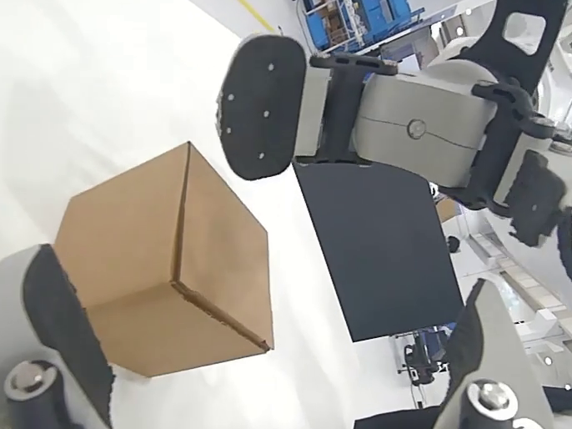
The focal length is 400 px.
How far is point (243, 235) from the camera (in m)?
0.209
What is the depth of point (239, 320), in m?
0.179
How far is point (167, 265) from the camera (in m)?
0.149
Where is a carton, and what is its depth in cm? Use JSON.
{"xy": [168, 272], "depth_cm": 14.7}
